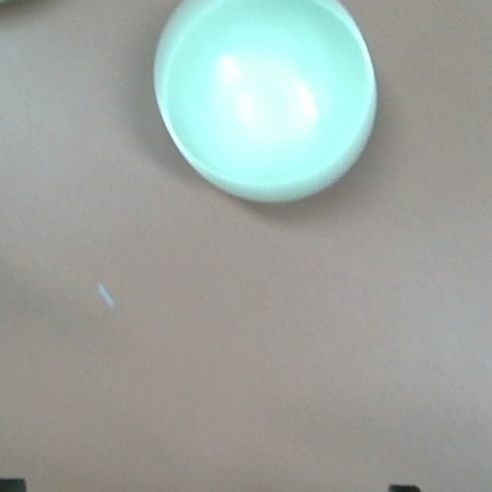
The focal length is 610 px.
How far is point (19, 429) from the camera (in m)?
0.436
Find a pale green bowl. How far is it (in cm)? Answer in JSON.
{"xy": [265, 84], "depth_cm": 42.4}
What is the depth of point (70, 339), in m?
0.435
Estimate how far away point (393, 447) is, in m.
0.444
